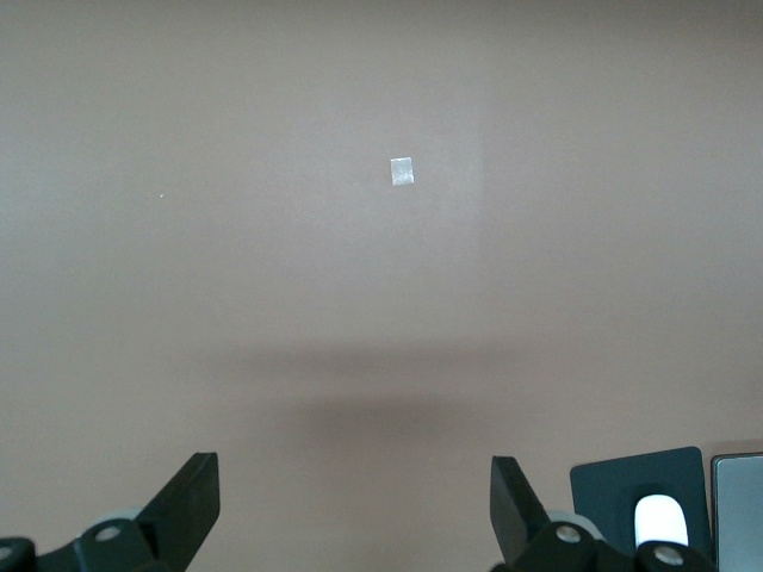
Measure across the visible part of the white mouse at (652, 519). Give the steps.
True size ~ 5.8 cm
Endpoints: (634, 520), (684, 519)
Apparent size = sqrt((684 - 634)**2 + (520 - 519)**2) = 50 px
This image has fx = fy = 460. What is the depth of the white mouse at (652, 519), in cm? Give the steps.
Depth = focal length * true size / apparent size = 460 * 5.8 / 50 = 53.4 cm
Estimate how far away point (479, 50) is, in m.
0.519
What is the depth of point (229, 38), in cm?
51.8
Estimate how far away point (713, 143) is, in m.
0.528
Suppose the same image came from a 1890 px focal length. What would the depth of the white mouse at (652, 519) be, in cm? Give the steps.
Depth = focal length * true size / apparent size = 1890 * 5.8 / 50 = 219.2 cm
